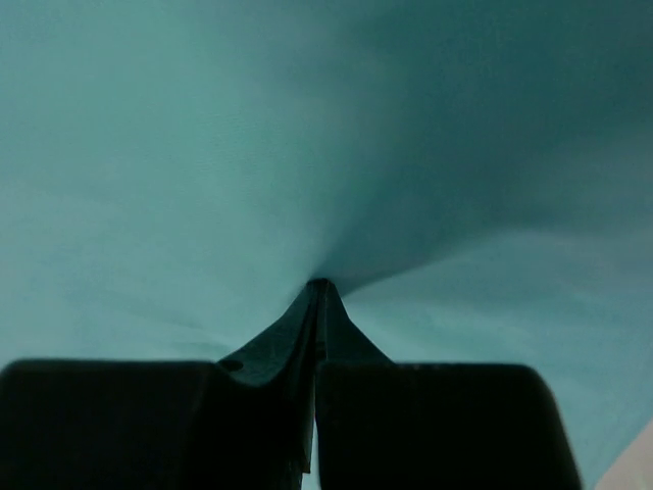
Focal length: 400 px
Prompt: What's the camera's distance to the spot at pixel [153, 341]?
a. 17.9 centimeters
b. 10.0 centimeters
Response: a.

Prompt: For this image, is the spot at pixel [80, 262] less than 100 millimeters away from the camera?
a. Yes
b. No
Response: b.

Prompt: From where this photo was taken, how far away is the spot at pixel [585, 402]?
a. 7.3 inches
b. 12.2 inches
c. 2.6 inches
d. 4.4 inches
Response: a.

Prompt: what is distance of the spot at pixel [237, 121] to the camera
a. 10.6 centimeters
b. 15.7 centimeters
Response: a.

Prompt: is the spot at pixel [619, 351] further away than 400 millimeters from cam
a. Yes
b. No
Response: b.

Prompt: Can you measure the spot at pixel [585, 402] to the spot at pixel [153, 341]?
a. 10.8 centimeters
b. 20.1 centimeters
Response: b.

